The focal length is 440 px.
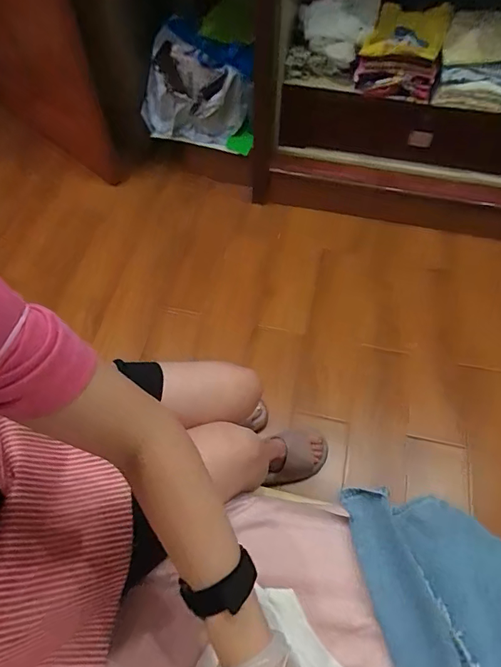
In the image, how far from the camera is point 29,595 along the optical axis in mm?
421

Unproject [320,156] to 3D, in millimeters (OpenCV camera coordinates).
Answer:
(232, -586, 1437)

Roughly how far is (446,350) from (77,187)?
4.635ft

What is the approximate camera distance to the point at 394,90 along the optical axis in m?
1.19

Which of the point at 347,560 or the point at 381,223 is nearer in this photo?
the point at 347,560

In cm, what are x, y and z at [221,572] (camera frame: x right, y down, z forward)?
(-2.4, 19.6, 35.7)

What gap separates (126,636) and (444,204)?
141.4cm

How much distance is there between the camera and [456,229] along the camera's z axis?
1.43 meters

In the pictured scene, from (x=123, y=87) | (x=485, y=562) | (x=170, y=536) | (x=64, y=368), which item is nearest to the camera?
(x=64, y=368)

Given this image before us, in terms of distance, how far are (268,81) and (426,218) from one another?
0.66 metres

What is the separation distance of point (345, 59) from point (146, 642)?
137.2 cm

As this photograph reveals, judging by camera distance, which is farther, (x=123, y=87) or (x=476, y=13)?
(x=123, y=87)

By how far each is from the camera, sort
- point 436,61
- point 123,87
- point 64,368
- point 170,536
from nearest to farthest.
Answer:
point 64,368 < point 170,536 < point 436,61 < point 123,87

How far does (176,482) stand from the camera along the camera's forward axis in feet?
1.17

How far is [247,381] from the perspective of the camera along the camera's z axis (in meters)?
0.65

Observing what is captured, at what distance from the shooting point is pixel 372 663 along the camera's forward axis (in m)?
0.47

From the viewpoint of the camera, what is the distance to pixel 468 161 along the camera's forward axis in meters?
1.34

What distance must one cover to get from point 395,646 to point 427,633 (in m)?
0.04

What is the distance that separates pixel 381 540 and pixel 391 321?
900mm

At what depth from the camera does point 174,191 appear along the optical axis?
5.183 ft

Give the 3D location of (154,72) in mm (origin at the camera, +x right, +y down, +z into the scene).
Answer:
(-294, -804, 1343)

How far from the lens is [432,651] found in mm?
465

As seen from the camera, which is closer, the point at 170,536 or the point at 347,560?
the point at 170,536
